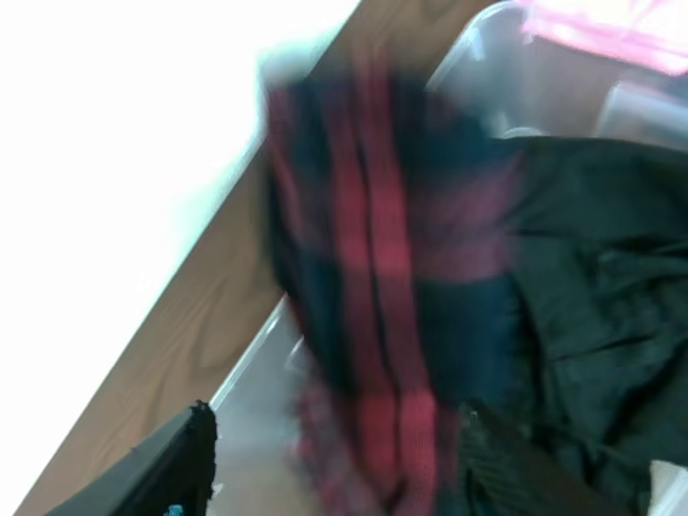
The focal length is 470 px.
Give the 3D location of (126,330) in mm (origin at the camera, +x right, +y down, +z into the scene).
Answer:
(-247, 82, 517)

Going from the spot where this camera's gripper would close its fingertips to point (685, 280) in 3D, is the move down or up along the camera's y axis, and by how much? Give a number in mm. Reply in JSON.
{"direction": "up", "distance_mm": 21}

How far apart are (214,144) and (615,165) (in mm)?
364

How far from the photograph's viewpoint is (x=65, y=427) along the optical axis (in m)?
0.517

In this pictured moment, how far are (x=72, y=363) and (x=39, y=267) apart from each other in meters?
0.132

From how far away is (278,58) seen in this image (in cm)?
49.4

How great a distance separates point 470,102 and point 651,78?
0.113 metres

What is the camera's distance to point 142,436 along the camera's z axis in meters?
0.483

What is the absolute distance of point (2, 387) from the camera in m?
0.430

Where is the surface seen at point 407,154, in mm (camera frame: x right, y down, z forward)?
(46, -75, 339)

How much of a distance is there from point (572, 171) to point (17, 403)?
0.544m

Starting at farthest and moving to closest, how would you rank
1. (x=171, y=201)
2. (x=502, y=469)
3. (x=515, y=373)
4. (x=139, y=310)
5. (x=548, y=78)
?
(x=139, y=310), (x=171, y=201), (x=548, y=78), (x=515, y=373), (x=502, y=469)

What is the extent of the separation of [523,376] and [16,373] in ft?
1.490

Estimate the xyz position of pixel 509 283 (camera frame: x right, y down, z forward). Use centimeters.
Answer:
(10.9, 1.7, 31.3)

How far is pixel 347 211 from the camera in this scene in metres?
0.344

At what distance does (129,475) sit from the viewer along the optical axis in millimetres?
63

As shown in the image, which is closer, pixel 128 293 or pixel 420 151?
pixel 420 151

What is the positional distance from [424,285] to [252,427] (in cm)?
16.6

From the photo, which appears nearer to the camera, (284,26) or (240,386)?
(240,386)

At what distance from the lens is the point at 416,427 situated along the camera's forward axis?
1.022 ft

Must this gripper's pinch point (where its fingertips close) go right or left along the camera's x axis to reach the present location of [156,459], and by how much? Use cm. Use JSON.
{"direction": "left", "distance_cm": 2.2}

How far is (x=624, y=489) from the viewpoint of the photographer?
27.0 centimetres

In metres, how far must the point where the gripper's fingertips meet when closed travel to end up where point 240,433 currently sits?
0.269

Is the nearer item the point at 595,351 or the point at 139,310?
the point at 595,351

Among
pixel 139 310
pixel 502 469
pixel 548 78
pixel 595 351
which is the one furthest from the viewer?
pixel 139 310

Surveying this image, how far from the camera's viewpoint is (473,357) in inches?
12.07

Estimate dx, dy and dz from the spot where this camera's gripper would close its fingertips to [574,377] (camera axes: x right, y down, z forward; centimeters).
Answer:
(14.3, 3.8, 18.8)
